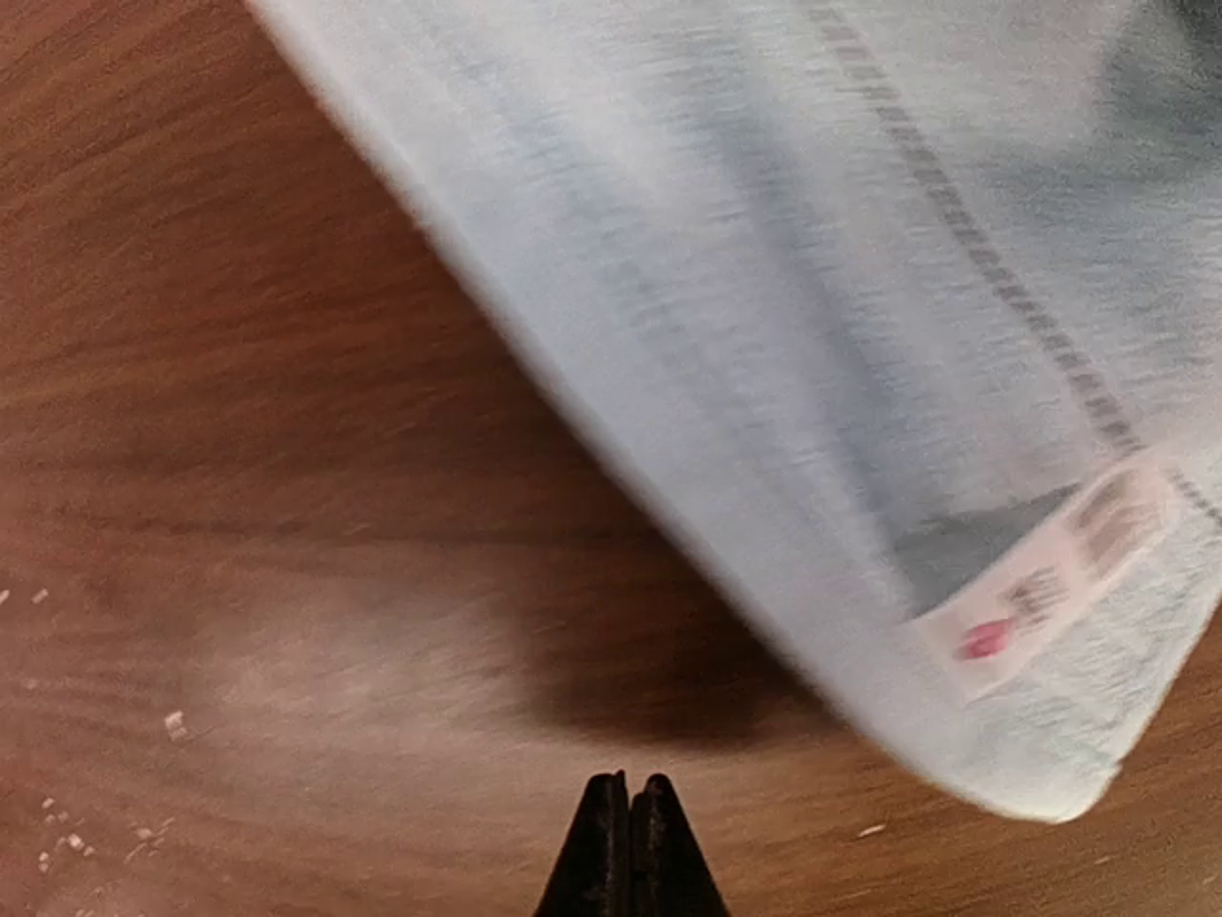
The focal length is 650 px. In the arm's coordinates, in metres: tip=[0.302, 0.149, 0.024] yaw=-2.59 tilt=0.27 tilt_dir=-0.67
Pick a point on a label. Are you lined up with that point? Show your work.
Label: at (999, 621)
Going straight down, the gripper lands at: (638, 748)
Gap right in the picture ≈ 0.064 m
Gap up in the picture ≈ 0.022 m
Picture right, in the arm's axes = (cos(yaw), sin(yaw)) = (cos(-2.59), sin(-2.59)) = (-0.852, -0.524)
Picture up, in the arm's axes = (-sin(yaw), cos(yaw)) = (0.524, -0.852)
Move = gap right × picture right + gap up × picture up = 0.064 × (-0.852, -0.524) + 0.022 × (0.524, -0.852) = (-0.043, -0.052) m
New position = tip + move = (0.302, 0.149) + (-0.043, -0.052) = (0.259, 0.097) m
Length of the move = √((-0.043)² + (-0.052)²) = 0.067 m
Lined up (within 0.02 m)? 0.067 ≥ 0.02, so no
